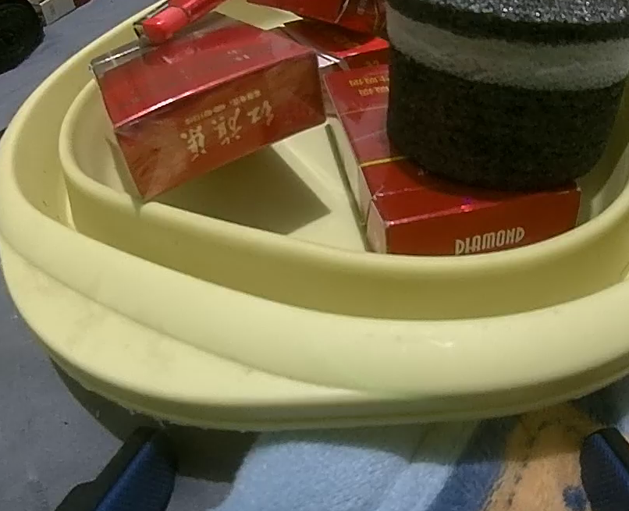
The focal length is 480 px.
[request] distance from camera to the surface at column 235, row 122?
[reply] 12.1 cm
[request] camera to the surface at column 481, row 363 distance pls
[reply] 7.4 cm
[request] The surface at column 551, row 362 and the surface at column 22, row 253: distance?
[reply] 12.1 cm
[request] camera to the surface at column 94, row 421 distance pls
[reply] 11.6 cm
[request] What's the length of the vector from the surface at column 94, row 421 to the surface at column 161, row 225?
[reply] 5.6 cm
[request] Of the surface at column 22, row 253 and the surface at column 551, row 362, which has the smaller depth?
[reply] The surface at column 551, row 362
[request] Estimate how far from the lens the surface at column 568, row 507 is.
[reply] 8.6 cm
